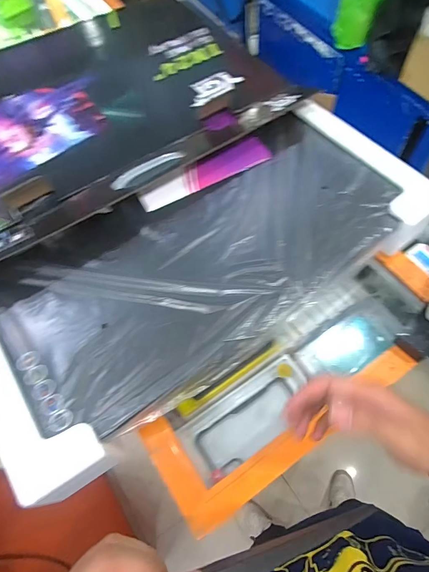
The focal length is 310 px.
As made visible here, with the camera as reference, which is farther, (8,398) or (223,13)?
(223,13)

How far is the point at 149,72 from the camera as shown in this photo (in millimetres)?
624

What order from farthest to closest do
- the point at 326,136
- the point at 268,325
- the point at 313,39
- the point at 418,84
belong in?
the point at 313,39 → the point at 418,84 → the point at 326,136 → the point at 268,325

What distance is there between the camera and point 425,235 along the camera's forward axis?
1.117 meters

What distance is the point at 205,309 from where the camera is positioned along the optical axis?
1.286ft

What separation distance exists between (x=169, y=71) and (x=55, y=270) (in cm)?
41.6

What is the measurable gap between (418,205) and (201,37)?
51.6cm

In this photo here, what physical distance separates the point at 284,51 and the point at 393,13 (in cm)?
66.3

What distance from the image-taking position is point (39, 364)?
1.224ft

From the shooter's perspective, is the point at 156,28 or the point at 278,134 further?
the point at 156,28

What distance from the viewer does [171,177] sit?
506 millimetres

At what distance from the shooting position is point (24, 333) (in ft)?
1.287

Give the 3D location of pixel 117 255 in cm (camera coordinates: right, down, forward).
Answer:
(-12.7, -3.5, 45.2)

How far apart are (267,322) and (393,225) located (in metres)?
0.227

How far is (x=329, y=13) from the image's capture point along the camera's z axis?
1.422 m

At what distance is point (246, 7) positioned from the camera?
170.7cm

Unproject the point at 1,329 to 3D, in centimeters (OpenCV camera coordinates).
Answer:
(-25.0, 5.8, 40.0)

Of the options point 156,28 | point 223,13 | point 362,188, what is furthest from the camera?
point 223,13

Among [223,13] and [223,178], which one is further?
[223,13]

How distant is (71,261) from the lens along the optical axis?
1.478 ft

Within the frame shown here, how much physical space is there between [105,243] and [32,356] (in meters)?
0.172

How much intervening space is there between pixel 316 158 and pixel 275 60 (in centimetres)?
148.3

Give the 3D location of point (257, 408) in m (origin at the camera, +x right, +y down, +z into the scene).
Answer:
(0.059, 0.171, 0.410)
